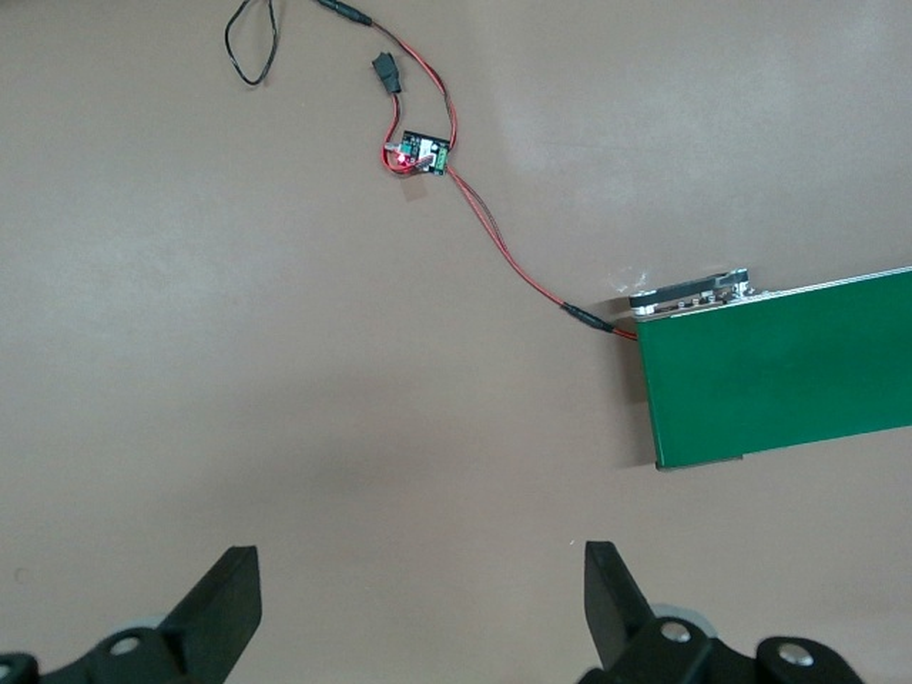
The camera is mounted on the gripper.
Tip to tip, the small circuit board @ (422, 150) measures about 50 millimeters.
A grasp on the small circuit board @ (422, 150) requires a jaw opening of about 34 millimeters.
